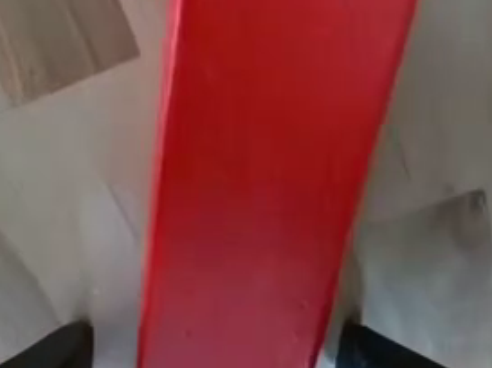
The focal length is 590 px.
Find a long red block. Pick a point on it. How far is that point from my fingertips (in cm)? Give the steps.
Where the fingertips would meet: pixel (224, 354), depth: about 11.0 cm
Long red block: pixel (265, 193), depth: about 7.5 cm
Forward = object depth - fingertip depth = 7.5 - 11.0 = -3.5 cm
Right of the fingertips: about 0.2 cm
Down from the fingertips: about -2.7 cm
Total distance = sqrt(forward^2 + right^2 + down^2) = sqrt((-3.5)^2 + 0.2^2 + (-2.7)^2) = 4.4 cm
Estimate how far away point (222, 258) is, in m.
0.080
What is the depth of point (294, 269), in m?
0.080
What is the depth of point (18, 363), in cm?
8.5
